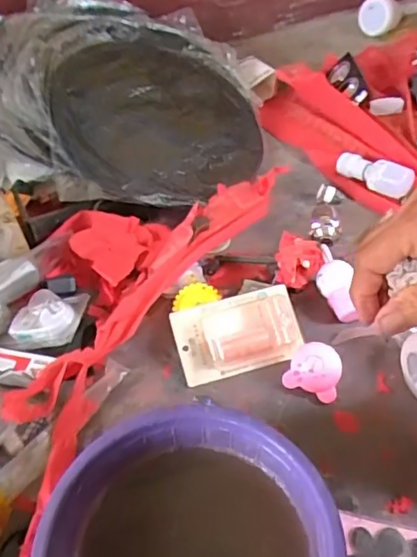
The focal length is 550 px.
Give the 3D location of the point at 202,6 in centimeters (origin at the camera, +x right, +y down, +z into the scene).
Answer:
(-1.7, -71.4, 143.9)

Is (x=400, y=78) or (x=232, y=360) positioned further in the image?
(x=400, y=78)

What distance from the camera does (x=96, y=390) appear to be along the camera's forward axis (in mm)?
772

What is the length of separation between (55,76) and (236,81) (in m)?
0.415

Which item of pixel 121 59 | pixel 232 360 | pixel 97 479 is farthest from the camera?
pixel 121 59

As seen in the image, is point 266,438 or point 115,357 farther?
point 115,357

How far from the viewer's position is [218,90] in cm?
116.2

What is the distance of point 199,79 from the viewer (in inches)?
45.62

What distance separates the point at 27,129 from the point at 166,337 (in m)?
0.494

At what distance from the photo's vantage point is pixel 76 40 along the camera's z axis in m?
1.089

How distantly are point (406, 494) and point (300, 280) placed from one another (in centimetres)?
32.6

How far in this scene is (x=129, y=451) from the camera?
62.5 centimetres

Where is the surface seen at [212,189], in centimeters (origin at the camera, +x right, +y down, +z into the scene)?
(0.7, -16.4, 101.9)

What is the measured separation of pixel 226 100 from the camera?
3.826 feet

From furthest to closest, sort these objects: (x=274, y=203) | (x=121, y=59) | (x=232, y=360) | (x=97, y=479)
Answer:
(x=121, y=59) > (x=274, y=203) > (x=232, y=360) > (x=97, y=479)

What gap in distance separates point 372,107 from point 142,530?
0.987m

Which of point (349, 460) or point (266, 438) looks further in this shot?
point (349, 460)

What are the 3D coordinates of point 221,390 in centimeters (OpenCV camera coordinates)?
(1.7, 15.5, 76.5)

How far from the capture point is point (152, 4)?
146.9 cm

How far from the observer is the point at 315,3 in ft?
4.942

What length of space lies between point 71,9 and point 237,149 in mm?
476

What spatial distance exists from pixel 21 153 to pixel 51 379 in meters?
0.468

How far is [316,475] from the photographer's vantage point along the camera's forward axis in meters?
0.562
